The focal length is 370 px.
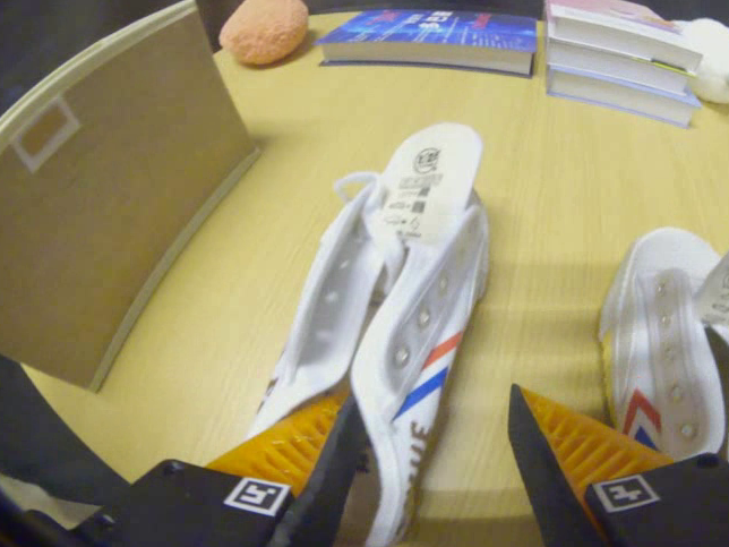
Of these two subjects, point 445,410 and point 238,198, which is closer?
point 445,410

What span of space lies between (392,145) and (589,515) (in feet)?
0.965

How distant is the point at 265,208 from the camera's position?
0.265m

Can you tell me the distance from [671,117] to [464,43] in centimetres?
24.7

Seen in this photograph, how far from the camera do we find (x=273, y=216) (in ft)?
0.850

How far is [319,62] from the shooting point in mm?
408

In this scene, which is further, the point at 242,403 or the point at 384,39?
the point at 384,39

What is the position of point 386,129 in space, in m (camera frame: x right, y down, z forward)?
(0.014, -0.141, 0.298)

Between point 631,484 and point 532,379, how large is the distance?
115mm

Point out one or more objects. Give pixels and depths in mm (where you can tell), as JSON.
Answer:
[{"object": "wooden table", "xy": [563, 173], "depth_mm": 240}, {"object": "bigger-looking shoe", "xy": [404, 288]}, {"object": "orange sponge ball", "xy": [264, 25], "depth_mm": 384}, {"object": "flat blue book", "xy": [432, 39], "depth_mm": 334}, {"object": "white plush toy", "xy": [719, 59], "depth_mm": 196}]

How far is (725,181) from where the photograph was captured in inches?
8.07

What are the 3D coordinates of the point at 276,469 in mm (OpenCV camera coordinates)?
(-29, 64, 92)

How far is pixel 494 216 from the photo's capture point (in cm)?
22.8

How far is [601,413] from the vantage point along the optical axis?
5.87 inches

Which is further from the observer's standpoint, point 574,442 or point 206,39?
point 206,39

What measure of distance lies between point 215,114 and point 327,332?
9.38 inches

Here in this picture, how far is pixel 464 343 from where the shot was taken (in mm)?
186

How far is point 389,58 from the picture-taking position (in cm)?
36.7
